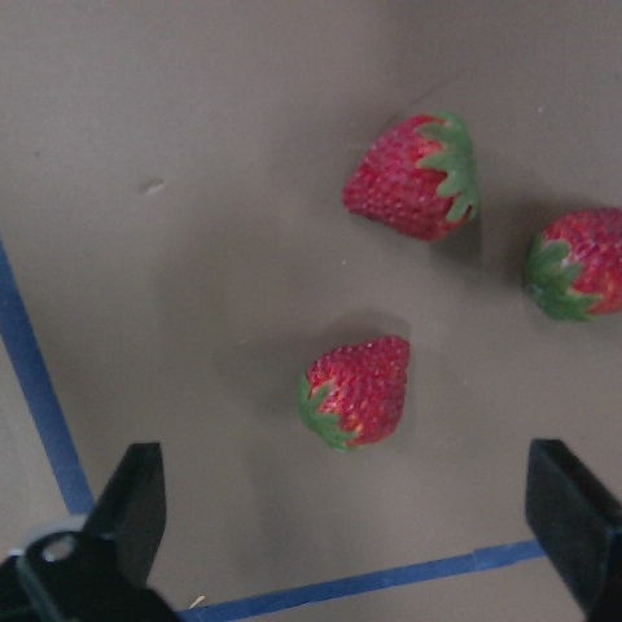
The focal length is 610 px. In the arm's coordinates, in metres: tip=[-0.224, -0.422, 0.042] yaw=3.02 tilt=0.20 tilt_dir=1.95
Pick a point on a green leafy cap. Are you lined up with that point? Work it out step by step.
Green leafy cap: pixel (455, 161)
Going straight down, the gripper lands at: (335, 421)
Offset right in the image ≈ 0.029 m
Offset up in the image ≈ 0.073 m
Image right, in the arm's axes = (cos(yaw), sin(yaw)) = (cos(3.02), sin(3.02)) = (-0.993, 0.121)
Image up, in the arm's axes = (-sin(yaw), cos(yaw)) = (-0.121, -0.993)
Move = offset right · image right + offset up · image up = 0.029 · (-0.993, 0.121) + 0.073 · (-0.121, -0.993) = (-0.038, -0.069) m
Goal = tip + move = (-0.224, -0.422) + (-0.038, -0.069) = (-0.262, -0.491) m
Distance to move = √((-0.038)² + (-0.069)²) = 0.079 m
Lined up (within 0.02 m)? 0.079 ≥ 0.02, so no
